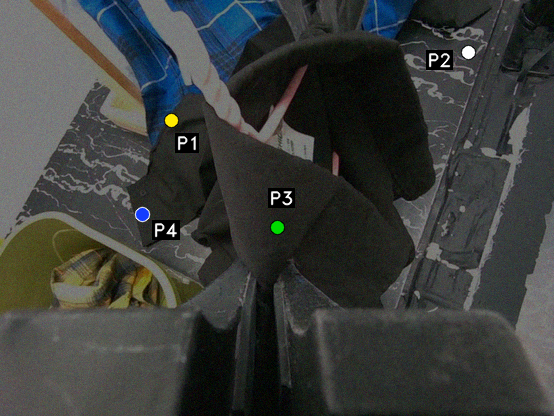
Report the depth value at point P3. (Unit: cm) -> 10.0 centimetres
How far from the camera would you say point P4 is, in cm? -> 57.9 centimetres
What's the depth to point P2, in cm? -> 50.8 centimetres
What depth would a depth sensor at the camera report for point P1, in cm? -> 51.2 centimetres
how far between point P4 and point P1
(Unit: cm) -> 17.2 centimetres
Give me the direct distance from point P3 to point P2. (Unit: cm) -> 56.2 centimetres
